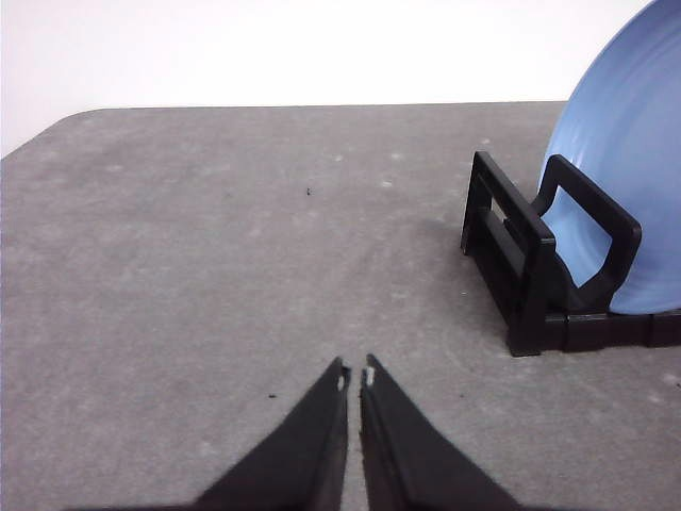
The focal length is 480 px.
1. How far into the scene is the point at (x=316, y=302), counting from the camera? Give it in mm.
325
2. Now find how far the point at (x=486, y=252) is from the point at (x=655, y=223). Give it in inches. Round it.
4
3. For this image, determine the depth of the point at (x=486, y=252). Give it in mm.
338
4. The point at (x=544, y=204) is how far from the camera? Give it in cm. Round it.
34
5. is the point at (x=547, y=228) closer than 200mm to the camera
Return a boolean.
False
